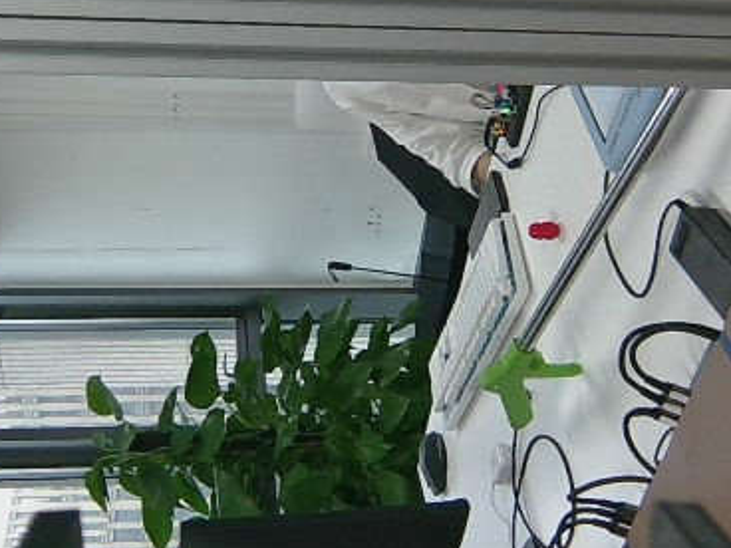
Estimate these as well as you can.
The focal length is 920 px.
The range from the camera to point (660, 247) is 0.894 meters.
The distance from point (716, 229) to point (579, 477) is 0.414 meters.
Point (596, 267) appears at a camera distance of 1.035 meters.
The distance from the camera to point (716, 229) is 0.778 meters.
Point (229, 485) lies at roughly 2.914 meters from the camera.
A straight line from point (660, 247) to point (147, 32) would be 0.607 meters long.
Comparing point (579, 477) with point (547, 78), the object at greater depth is point (579, 477).
